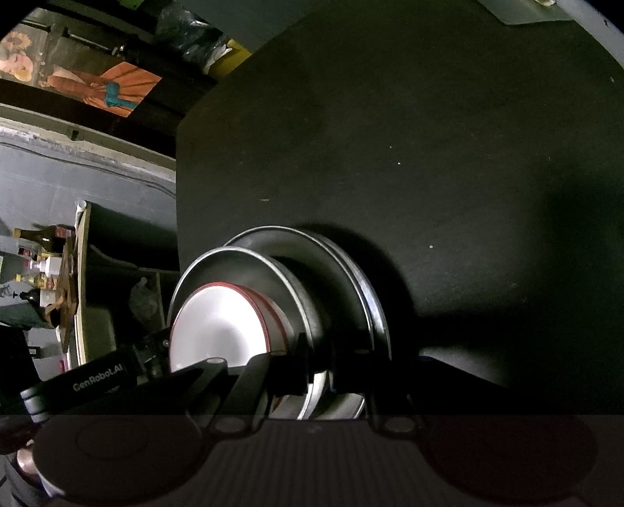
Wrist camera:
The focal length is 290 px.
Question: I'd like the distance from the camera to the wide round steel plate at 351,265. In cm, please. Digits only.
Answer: 15.1

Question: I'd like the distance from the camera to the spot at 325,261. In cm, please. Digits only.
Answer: 15.7

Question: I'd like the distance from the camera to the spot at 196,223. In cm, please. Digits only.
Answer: 30.3

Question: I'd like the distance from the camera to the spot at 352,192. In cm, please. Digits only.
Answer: 20.1

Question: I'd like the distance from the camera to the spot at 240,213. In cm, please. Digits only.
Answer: 26.3

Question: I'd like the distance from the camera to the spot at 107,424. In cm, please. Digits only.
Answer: 4.5

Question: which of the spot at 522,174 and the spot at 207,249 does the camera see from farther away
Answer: spot at 207,249

